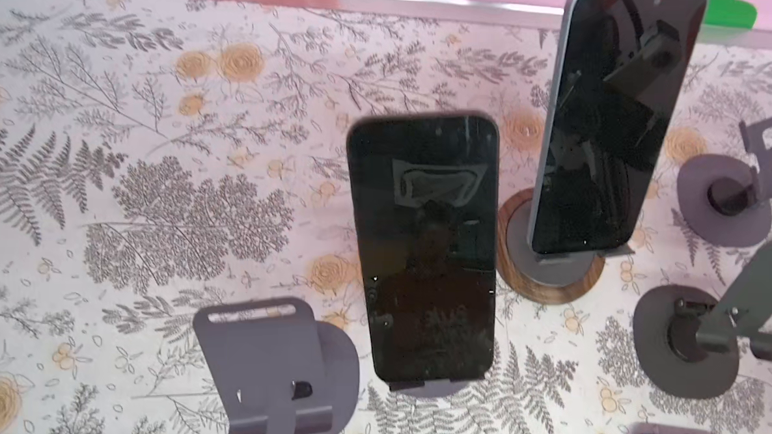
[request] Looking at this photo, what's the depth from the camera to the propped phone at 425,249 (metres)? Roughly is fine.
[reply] About 0.23 m.
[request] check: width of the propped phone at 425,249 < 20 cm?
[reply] Yes
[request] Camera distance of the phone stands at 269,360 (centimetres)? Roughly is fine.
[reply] Roughly 24 cm from the viewpoint.
